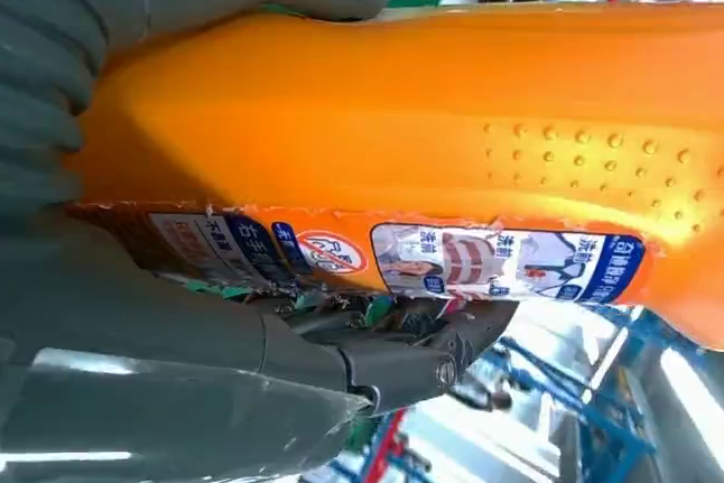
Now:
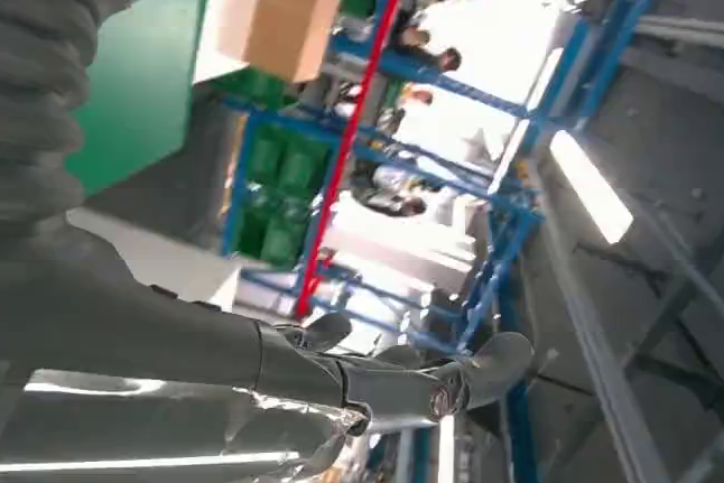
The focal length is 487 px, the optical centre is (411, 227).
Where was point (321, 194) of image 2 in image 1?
hidden
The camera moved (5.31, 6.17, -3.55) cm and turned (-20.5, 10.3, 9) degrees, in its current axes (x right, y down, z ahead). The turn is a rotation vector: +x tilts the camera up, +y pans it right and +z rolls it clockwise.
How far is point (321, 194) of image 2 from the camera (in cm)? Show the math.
In image 1: hidden, so can't triangulate
Depth by eye ≈ 286.2 cm
